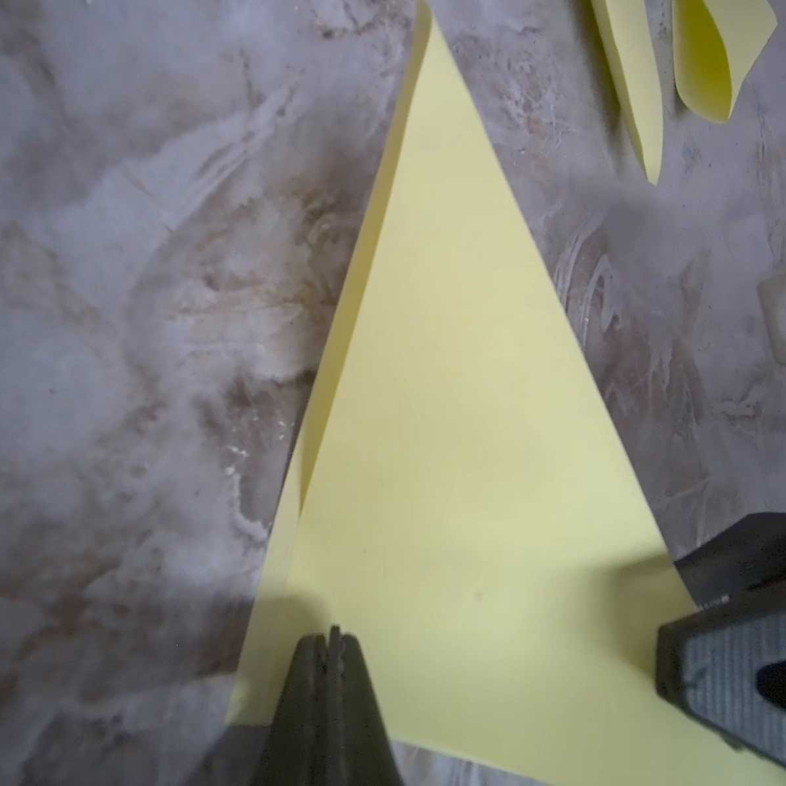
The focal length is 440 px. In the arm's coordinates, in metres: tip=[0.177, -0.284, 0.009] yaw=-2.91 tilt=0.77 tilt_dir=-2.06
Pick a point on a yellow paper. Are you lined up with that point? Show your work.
Yellow paper: pixel (464, 536)
Going straight down, the gripper lands at: (322, 646)
Gap right in the image ≈ 0.035 m
Gap up in the image ≈ 0.021 m
Image right, in the arm's axes = (cos(yaw), sin(yaw)) = (cos(-2.91), sin(-2.91)) = (-0.973, -0.230)
Image up, in the arm's axes = (-sin(yaw), cos(yaw)) = (0.230, -0.973)
Move = gap right × image right + gap up × image up = 0.035 × (-0.973, -0.230) + 0.021 × (0.230, -0.973) = (-0.029, -0.028) m
New position = tip + move = (0.177, -0.284) + (-0.029, -0.028) = (0.148, -0.312) m
Distance to move = √((-0.029)² + (-0.028)²) = 0.040 m
Lined up (within 0.02 m)? 0.040 ≥ 0.02, so no
